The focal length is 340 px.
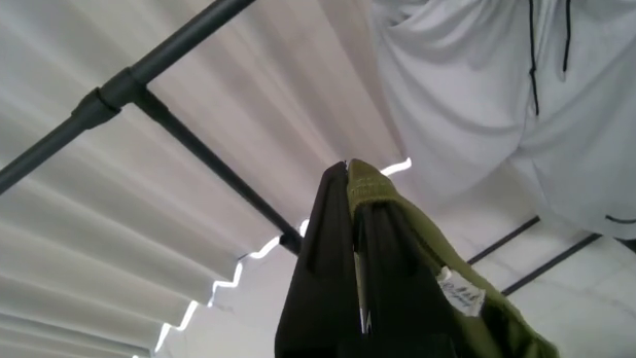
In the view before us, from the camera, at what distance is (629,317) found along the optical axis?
89.3cm

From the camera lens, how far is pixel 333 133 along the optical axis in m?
1.309

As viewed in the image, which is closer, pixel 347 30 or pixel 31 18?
pixel 31 18

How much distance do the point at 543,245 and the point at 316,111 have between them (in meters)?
0.894

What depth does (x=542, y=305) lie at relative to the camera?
0.999 m

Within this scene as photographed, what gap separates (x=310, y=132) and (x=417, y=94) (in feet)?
2.134

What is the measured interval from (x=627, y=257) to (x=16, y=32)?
1743mm

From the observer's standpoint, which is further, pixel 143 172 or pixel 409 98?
pixel 143 172

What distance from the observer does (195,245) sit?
139.1 centimetres

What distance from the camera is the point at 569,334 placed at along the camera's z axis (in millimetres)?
926

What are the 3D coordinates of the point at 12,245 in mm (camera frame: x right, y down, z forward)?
(-1000, 218, 1085)

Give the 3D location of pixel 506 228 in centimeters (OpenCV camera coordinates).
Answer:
(66.6, 17.6, 116.4)

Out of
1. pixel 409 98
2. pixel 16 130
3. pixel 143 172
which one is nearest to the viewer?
pixel 409 98

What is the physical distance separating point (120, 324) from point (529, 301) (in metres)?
1.642

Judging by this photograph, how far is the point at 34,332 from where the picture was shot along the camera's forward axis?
132.9 cm

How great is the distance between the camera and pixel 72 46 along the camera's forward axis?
0.850 m

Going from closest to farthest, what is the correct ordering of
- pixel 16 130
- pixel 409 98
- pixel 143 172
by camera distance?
pixel 409 98
pixel 16 130
pixel 143 172

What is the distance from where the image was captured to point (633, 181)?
652 mm

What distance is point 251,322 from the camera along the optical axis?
4.771 feet

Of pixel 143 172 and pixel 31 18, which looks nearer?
pixel 31 18

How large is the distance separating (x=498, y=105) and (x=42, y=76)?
1.084 m

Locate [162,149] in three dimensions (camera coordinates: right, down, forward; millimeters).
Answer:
(-514, -97, 1100)

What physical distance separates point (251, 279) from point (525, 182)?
1.240 m
